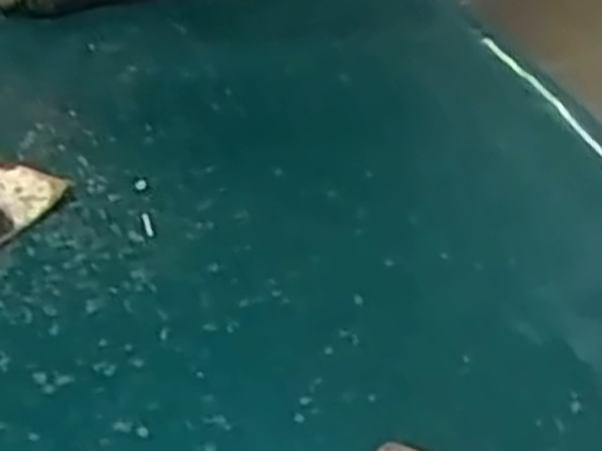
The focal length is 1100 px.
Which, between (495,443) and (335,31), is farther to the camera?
(335,31)

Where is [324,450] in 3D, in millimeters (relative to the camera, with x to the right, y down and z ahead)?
(7, 65, 314)

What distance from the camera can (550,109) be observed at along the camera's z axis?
1.537 feet

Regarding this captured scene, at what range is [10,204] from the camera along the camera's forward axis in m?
0.425

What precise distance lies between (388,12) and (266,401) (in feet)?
0.958

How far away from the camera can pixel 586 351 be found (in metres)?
0.345

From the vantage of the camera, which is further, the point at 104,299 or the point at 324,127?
the point at 324,127

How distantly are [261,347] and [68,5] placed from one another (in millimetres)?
286

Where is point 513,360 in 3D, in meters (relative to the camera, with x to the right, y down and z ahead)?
(0.067, 0.043, 0.344)

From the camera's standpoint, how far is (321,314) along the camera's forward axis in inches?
14.36

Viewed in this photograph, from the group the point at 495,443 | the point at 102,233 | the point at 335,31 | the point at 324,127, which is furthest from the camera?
the point at 335,31

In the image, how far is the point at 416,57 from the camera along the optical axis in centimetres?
52.8

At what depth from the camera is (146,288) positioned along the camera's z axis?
380 mm

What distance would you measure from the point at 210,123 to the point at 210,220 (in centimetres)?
7.4

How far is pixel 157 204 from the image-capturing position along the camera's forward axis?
42.4 cm

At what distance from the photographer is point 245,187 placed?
43.0 cm

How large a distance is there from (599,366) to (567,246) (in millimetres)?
65

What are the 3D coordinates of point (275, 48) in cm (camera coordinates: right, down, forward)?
(-1.2, -8.4, 53.2)

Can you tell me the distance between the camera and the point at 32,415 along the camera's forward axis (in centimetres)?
33.0

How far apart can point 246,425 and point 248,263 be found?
8.2cm

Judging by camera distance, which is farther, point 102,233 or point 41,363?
point 102,233

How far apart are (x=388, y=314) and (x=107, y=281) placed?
9.9 centimetres

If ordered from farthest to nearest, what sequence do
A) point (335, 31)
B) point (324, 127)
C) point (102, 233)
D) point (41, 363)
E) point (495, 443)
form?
point (335, 31) → point (324, 127) → point (102, 233) → point (41, 363) → point (495, 443)
